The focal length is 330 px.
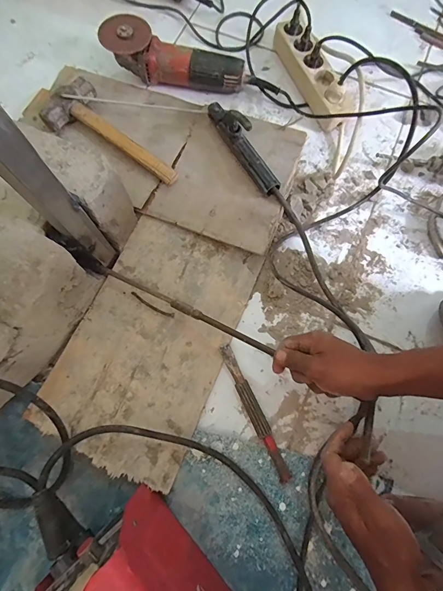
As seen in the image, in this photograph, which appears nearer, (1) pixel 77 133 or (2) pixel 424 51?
(1) pixel 77 133

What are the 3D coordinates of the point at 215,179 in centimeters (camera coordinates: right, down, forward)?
(-1.1, -20.6, 58.3)

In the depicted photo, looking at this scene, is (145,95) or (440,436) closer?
(440,436)

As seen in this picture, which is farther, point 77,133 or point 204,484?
point 77,133

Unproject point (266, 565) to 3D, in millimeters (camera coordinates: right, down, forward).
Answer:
(60, 361, 442)

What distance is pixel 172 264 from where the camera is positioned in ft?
1.826

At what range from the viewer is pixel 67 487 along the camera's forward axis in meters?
0.462

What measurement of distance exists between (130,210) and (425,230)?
0.512m

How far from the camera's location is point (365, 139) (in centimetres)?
64.0

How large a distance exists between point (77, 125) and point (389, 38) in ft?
2.285

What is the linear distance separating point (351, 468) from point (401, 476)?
22.7cm

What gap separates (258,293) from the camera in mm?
554

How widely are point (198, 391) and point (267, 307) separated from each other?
0.571ft

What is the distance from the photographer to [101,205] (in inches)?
18.00

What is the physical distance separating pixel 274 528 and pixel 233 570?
0.074 metres

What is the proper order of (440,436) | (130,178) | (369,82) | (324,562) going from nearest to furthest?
(324,562)
(440,436)
(130,178)
(369,82)

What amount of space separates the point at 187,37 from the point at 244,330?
0.652m

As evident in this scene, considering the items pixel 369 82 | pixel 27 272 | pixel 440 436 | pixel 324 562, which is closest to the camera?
pixel 27 272

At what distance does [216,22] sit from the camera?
2.370 feet

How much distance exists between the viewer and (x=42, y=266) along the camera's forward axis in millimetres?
397

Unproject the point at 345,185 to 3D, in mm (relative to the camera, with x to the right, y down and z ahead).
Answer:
(230, -203, 610)

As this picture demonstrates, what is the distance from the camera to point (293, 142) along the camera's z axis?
1.861 ft

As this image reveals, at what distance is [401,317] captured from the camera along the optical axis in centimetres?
54.7
